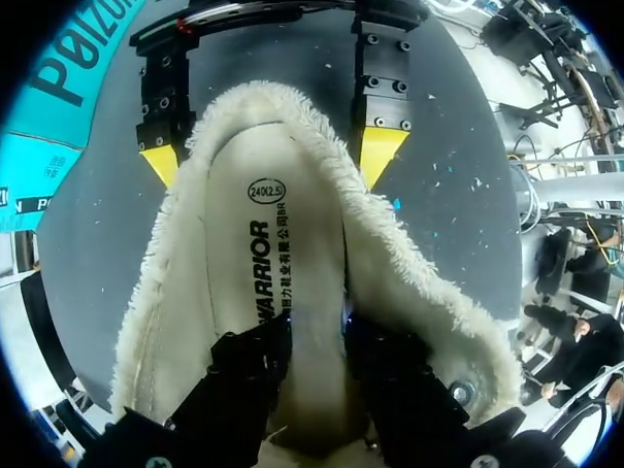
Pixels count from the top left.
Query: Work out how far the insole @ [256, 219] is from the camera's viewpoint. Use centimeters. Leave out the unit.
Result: 10.6
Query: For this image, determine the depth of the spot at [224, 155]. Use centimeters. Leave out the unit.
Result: 10.2
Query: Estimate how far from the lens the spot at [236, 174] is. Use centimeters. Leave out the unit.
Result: 10.3
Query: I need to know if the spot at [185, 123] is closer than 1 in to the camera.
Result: No.
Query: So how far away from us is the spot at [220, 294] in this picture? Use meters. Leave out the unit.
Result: 0.104
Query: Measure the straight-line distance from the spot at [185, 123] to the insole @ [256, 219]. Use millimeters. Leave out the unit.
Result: 60
